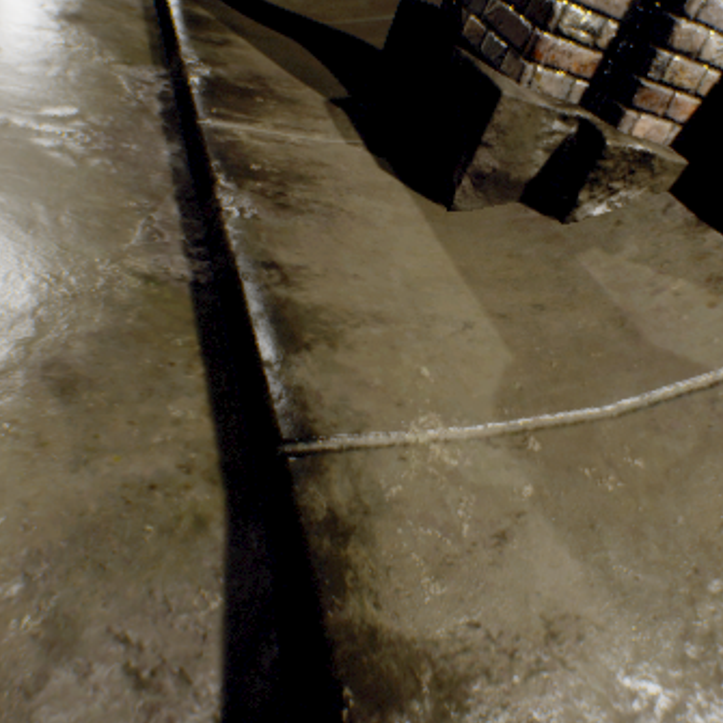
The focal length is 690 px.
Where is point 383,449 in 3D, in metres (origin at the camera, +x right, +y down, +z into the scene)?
(0.05, 0.15, 1.28)

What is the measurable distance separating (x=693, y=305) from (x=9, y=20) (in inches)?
95.4

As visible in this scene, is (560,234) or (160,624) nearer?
(160,624)

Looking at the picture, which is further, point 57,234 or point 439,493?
point 57,234

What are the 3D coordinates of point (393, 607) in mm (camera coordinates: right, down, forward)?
(57, 349, 1057)

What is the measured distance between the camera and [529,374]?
1.52 meters

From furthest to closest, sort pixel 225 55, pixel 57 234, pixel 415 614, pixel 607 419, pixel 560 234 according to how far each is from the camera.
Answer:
1. pixel 225 55
2. pixel 560 234
3. pixel 57 234
4. pixel 607 419
5. pixel 415 614

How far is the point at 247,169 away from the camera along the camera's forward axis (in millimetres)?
1924

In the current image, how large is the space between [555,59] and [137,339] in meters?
1.35

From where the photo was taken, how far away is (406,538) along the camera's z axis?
1150 millimetres

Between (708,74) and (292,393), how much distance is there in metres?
1.56

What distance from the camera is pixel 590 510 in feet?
4.17

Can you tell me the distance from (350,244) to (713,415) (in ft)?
3.15

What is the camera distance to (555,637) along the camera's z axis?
1080mm

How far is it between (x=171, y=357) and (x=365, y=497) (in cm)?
54

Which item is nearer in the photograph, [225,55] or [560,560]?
[560,560]

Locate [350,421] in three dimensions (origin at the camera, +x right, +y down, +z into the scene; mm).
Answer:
(-10, 104, 1309)

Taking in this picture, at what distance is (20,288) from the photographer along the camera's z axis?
1502 mm

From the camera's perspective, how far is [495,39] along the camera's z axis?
2000mm

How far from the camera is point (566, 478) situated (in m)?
1.32

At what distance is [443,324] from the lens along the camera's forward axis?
161 centimetres

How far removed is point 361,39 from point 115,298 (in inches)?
79.2

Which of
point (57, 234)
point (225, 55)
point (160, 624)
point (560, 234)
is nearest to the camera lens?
point (160, 624)
